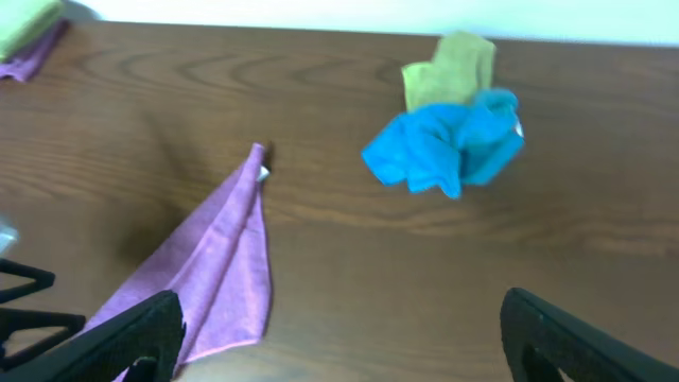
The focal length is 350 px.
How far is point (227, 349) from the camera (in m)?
0.413
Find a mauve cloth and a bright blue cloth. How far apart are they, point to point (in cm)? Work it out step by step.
Mauve cloth: at (22, 65), depth ≈ 58.0 cm
Bright blue cloth: at (447, 144), depth ≈ 43.8 cm
Offset in the image plane ≈ 69.1 cm
Depth offset = 58.0 - 43.8 = 14.2 cm
Total distance = sqrt(offset in the image plane^2 + depth offset^2) = sqrt(69.1^2 + 14.2^2) = 70.5 cm
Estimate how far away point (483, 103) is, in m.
0.429
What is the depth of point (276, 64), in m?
0.577
